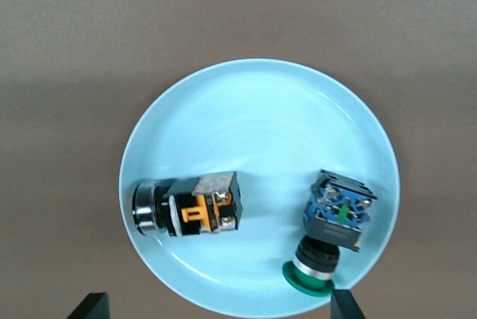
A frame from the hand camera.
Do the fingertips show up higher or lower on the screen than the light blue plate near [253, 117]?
Lower
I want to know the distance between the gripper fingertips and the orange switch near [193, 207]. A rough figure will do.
Approximately 80 millimetres
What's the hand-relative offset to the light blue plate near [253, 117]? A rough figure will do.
Right by 15 millimetres, then up by 80 millimetres, then forward by 94 millimetres
